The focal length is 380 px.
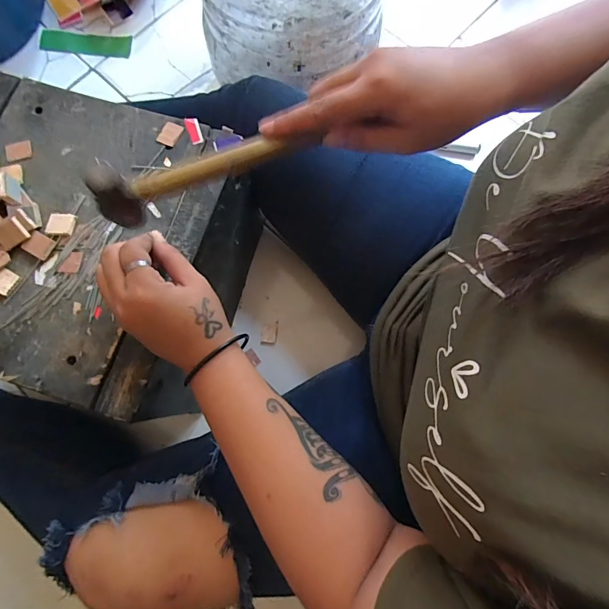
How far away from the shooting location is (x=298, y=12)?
0.386 metres

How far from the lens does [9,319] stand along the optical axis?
12.86 inches

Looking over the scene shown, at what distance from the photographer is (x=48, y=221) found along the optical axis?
1.120 feet

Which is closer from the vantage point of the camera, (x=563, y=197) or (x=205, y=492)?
(x=563, y=197)

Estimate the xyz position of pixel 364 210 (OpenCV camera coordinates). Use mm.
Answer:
(65, -101, 404)

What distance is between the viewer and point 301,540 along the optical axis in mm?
236

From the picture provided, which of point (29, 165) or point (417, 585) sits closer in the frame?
point (417, 585)

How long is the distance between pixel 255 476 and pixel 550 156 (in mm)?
251

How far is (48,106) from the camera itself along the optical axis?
37.9cm

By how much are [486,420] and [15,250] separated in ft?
1.277

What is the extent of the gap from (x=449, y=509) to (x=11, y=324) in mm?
362

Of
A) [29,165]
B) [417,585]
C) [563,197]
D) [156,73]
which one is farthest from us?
[156,73]

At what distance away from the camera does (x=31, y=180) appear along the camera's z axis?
354 mm

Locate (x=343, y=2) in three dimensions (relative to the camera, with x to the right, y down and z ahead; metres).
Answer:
(0.041, -0.313, 0.390)

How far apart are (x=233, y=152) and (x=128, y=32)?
59.2 cm

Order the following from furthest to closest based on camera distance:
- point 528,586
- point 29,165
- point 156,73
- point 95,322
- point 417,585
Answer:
point 156,73 → point 29,165 → point 95,322 → point 417,585 → point 528,586

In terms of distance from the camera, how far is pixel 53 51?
63.4 centimetres

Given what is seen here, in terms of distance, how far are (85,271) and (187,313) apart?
12.5 centimetres

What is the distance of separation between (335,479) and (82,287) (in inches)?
10.40

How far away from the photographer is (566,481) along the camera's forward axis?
13.6 cm

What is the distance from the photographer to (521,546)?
0.139 m

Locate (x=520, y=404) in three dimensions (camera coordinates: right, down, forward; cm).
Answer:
(8.9, 4.2, 15.6)

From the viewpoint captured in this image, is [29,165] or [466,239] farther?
[29,165]
